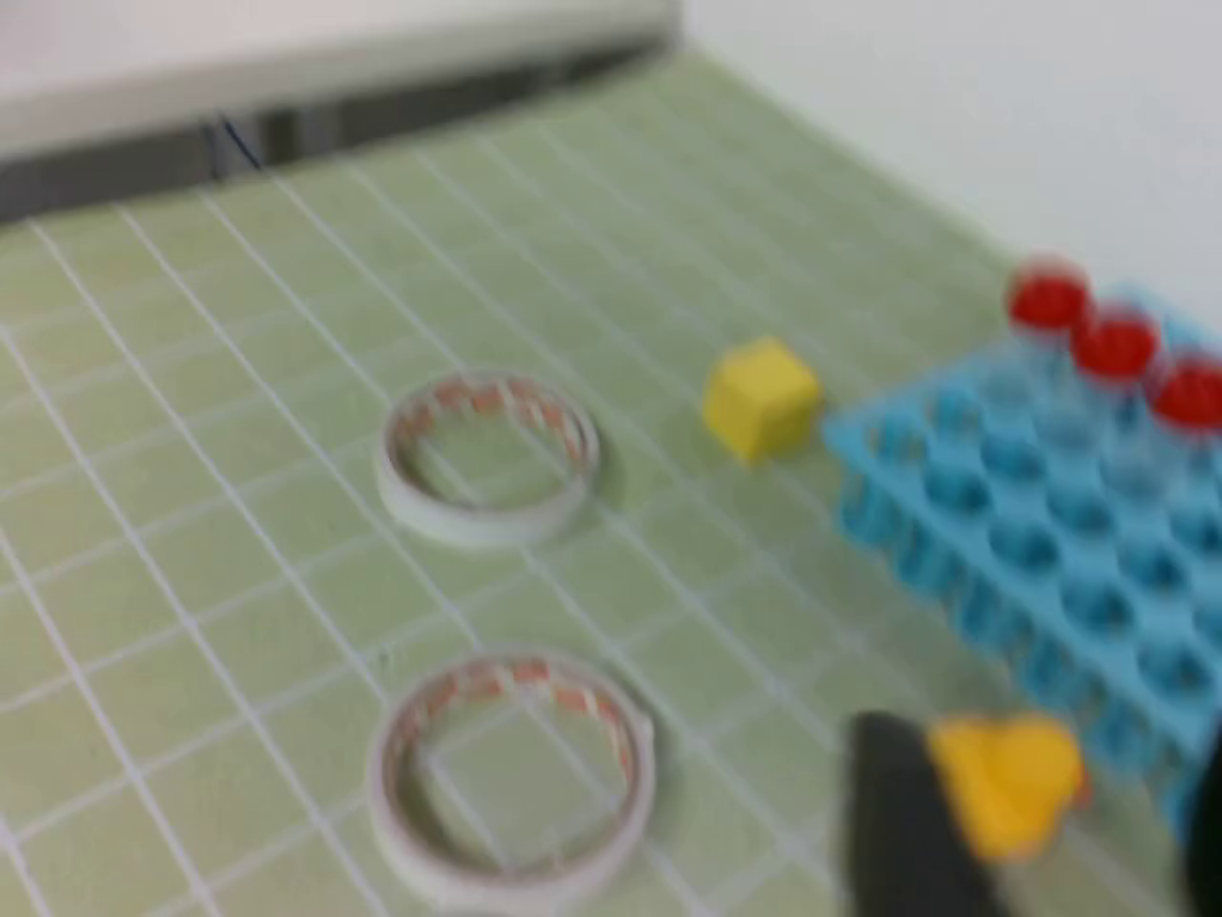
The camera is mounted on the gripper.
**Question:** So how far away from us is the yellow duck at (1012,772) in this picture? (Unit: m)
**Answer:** About 0.386 m

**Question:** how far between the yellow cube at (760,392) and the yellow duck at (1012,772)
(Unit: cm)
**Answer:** About 20.5 cm

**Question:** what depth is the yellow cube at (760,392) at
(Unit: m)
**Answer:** About 0.524 m

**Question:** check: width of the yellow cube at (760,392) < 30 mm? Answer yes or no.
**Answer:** No

